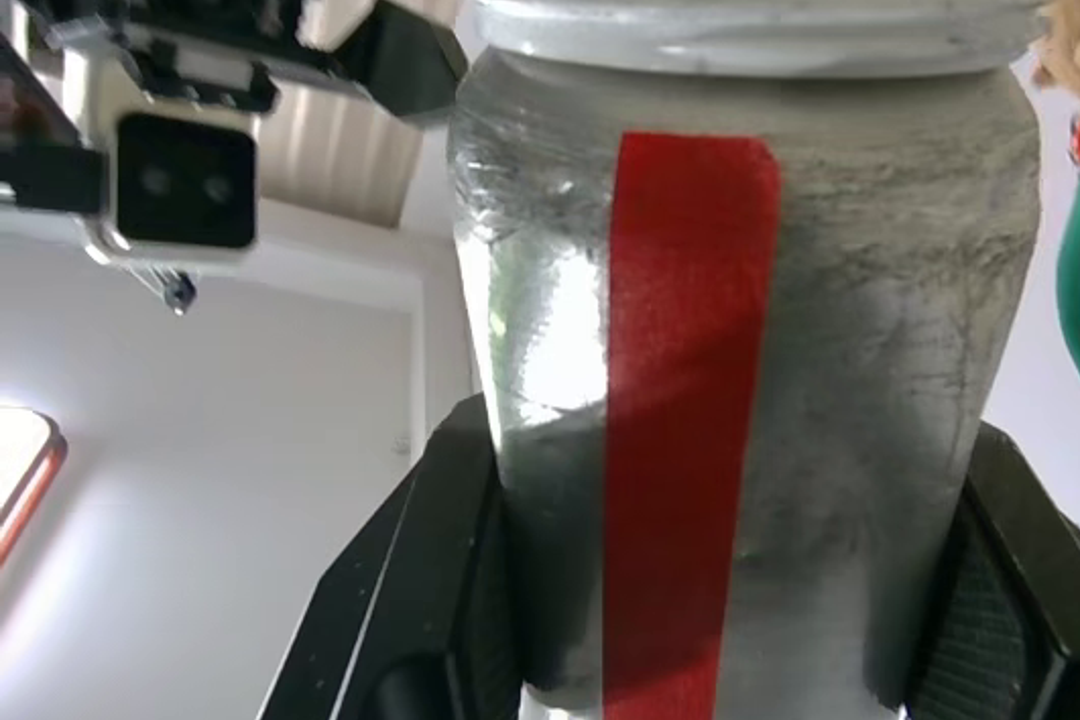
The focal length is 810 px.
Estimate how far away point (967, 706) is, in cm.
6.9
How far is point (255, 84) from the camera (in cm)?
24.0
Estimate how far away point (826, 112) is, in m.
0.057
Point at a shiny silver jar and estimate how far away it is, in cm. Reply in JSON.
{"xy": [739, 377], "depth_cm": 5.8}
